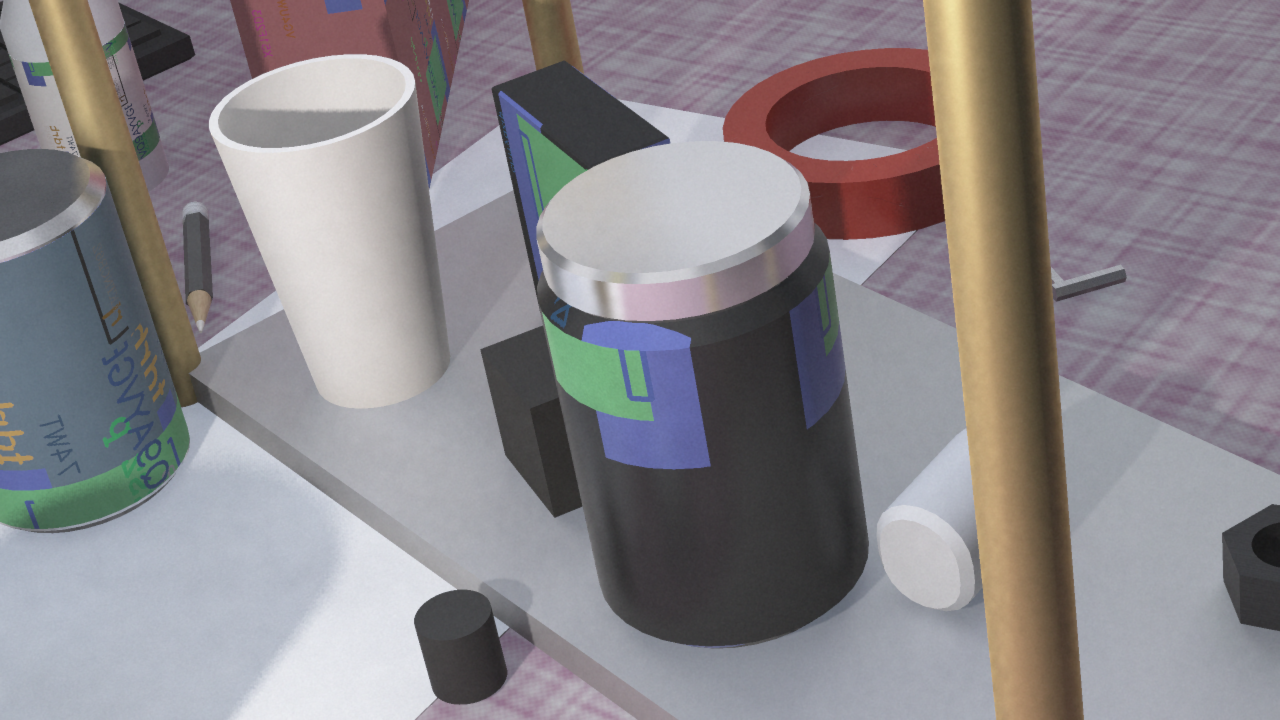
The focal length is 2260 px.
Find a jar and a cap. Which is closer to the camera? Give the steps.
Jar: pixel (704, 391), depth ~ 57.8 cm
Cap: pixel (460, 646), depth ~ 63.7 cm
Comparison: 57.8 < 63.7
Closer to the camera: jar
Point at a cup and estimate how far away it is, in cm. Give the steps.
Location: (343, 220)
Opposite edges: (295, 63), (429, 387)
Apparent size = sqrt((429 - 295)**2 + (387 - 63)**2) = 351 px
True size ~ 11.8 cm
Distance = focal length * true size / apparent size = 2260 * 11.8 / 351 = 76.0 cm
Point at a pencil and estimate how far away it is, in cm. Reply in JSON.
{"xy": [197, 261], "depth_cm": 88.0}
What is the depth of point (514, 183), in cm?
76.8
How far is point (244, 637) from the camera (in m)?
0.692
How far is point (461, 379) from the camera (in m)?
0.772
